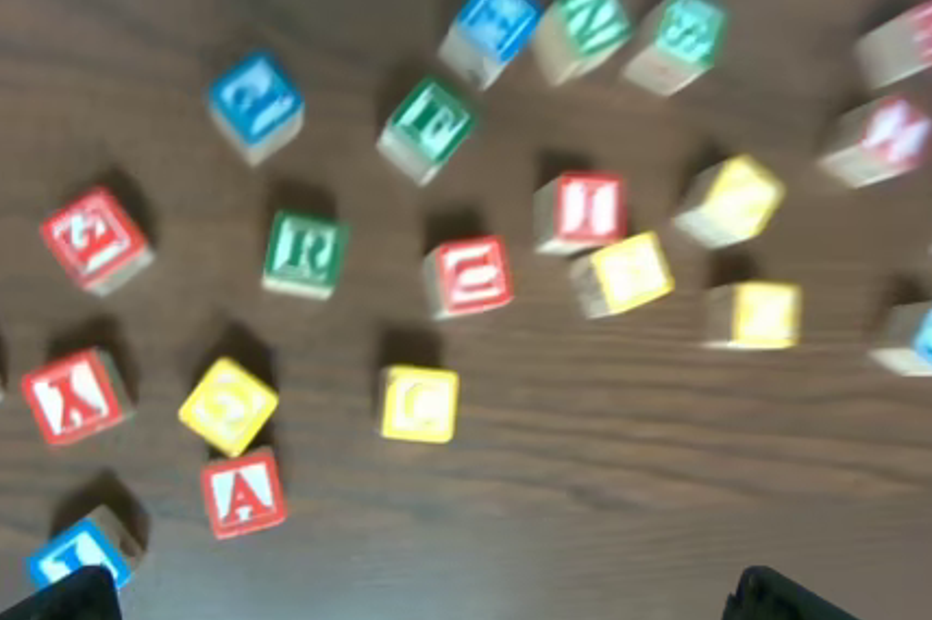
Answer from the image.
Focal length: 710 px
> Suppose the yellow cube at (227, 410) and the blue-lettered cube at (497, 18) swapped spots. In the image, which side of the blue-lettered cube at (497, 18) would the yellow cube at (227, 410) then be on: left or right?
right
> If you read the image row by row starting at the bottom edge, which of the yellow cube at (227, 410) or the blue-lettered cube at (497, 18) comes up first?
the yellow cube
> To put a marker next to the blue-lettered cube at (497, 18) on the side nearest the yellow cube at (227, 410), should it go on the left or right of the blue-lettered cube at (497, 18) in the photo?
left
